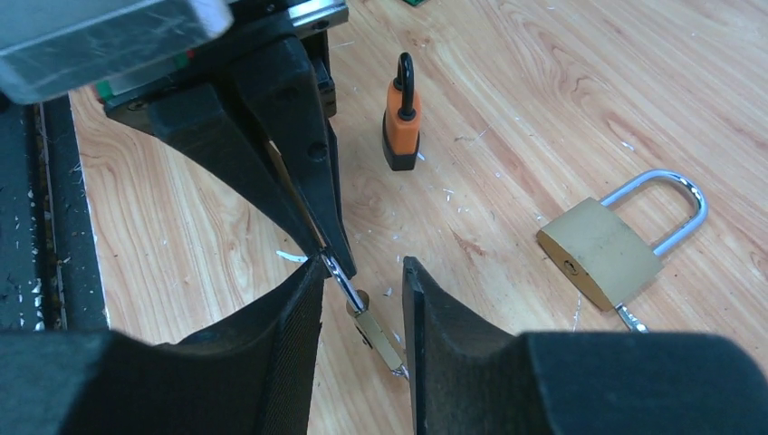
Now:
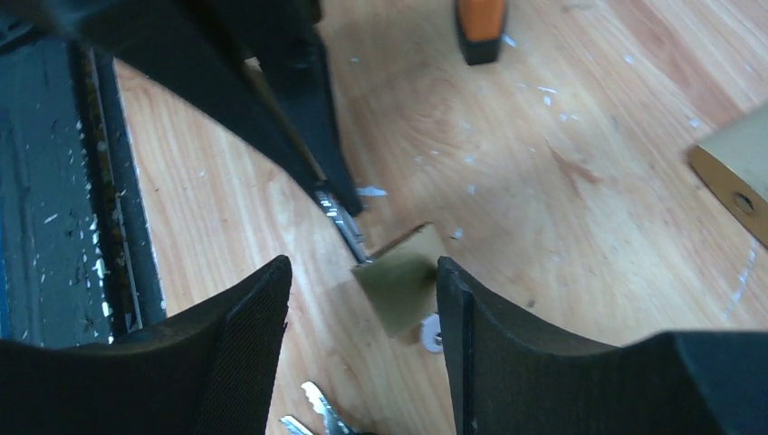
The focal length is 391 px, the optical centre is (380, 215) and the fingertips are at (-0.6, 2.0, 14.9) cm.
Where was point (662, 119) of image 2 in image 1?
[521, 214]
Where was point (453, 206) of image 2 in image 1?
[385, 271]
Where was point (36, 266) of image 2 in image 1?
out of view
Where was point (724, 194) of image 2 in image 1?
[559, 262]
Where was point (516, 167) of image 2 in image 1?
[429, 243]
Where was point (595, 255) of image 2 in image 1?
[486, 305]
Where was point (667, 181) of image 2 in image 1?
[527, 254]
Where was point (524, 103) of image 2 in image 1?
[433, 199]
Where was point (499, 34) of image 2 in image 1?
[415, 151]
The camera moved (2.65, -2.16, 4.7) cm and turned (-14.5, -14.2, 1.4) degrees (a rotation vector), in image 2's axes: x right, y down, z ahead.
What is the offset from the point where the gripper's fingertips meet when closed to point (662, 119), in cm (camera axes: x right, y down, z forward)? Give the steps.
Match in image 1: (521, 214)
Lens distortion: small
Corrected for the turn = (521, 214) rotated by (14.5, 14.2, -1.4) degrees = (651, 100)
Disparity in y = 100 − 119 = -19 px
Pixels from centre = 100 − 215 = -115 px
Depth = (focal length × move down − pixels from centre × move ahead) ÷ disparity = (391 × (-2.16) − (-115) × 4.7) ÷ (-19) = (-844.56 − (-540.5)) ÷ (-19) = -304.06 ÷ (-19) = 16.0 cm
Right of the camera ≈ 11.7 cm
Down from the camera ≈ -4.0 cm
From the fingertips = (right, down, depth) − fingertips = (11.7, -4.0, 16.0) − (-0.6, 2.0, 14.9) = (12.3, -6.0, 1.1) cm
Would closing now pinch that exact spot? no
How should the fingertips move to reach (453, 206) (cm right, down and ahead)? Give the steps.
Match in image 1: (385, 271)
Lens distortion: small
Corrected for the turn = (385, 271) rotated by (14.5, 14.2, -1.4) degrees = (485, 170)
Disparity in y = 170 − 206 = -36 px
Pixels from centre = 170 − 215 = -45 px
Depth = (focal length × move down − pixels from centre × move ahead) ÷ disparity = (391 × (-2.16) − (-45) × 4.7) ÷ (-36) = (-844.56 − (-211.5)) ÷ (-36) = -633.06 ÷ (-36) = 17.6 cm
Right of the camera = (x − centre x) × depth ÷ focal length = (453 − 380) × 17.6 ÷ 391 = 3.3 cm
Down from the camera = (y − centre y) × depth ÷ focal length = (206 − 215) × 17.6 ÷ 391 = -0.4 cm
From the fingertips = (right, down, depth) − fingertips = (3.3, -0.4, 17.6) − (-0.6, 2.0, 14.9) = (3.9, -2.4, 2.7) cm
Would closing now pinch that exact spot? no
